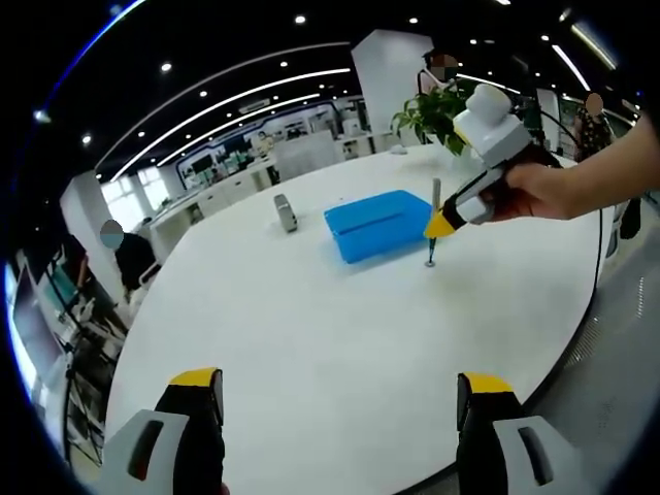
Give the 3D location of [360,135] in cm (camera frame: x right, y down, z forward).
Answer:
(27.4, -192.8, 283.7)

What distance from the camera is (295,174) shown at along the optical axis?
1.49 m

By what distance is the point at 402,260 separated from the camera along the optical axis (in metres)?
0.32

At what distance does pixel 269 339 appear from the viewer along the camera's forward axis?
0.26m

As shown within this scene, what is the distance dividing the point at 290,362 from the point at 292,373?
0.02 meters

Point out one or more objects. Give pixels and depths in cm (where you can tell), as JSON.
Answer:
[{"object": "blue container", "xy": [376, 223]}, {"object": "washer", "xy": [430, 264], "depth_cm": 29.8}]

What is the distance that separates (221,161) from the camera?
4151mm

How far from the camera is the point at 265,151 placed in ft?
14.36

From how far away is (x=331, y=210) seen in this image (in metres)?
0.40

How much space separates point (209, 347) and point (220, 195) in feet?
8.03

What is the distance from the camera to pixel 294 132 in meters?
4.37

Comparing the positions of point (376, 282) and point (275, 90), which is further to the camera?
point (275, 90)

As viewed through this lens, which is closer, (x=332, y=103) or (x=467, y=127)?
(x=467, y=127)

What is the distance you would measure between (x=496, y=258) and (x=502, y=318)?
0.11 meters

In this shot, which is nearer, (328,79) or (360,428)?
(360,428)

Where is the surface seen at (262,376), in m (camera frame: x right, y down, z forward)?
(-0.092, 0.129, 0.217)

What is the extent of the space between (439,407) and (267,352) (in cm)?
20.3

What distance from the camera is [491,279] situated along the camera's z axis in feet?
0.79
